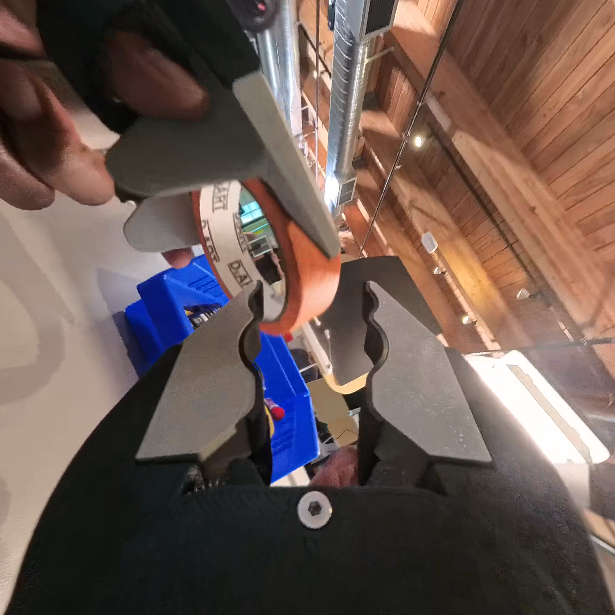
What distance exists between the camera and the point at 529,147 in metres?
2.418

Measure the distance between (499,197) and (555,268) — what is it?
0.747 m

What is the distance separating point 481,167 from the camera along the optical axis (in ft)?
8.239

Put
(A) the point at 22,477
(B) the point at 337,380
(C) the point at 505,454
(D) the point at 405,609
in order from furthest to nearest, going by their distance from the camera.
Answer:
(B) the point at 337,380
(A) the point at 22,477
(C) the point at 505,454
(D) the point at 405,609

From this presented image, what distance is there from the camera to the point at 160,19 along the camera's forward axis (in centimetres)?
8.8

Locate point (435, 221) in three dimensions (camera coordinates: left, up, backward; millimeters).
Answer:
(-1665, 1107, -3707)

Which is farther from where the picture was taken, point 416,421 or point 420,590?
point 416,421

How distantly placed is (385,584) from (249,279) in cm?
16.7

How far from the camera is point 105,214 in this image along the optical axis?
1.089 feet

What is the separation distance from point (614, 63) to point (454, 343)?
3.485m

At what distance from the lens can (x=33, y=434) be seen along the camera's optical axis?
14.0 centimetres

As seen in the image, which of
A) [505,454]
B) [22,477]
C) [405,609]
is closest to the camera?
[405,609]

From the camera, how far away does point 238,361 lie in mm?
87

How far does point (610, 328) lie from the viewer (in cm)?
215.5

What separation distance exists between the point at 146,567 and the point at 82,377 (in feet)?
0.606

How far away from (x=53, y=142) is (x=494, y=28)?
134.16 inches

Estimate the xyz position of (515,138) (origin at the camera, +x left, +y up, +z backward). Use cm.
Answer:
(-182.8, 146.5, -249.3)

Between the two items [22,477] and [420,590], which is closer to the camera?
[420,590]

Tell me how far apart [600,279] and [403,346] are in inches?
124.35

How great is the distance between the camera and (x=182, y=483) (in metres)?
0.058

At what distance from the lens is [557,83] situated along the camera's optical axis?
2039mm

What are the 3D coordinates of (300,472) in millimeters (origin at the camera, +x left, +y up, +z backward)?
(14, -365, -625)
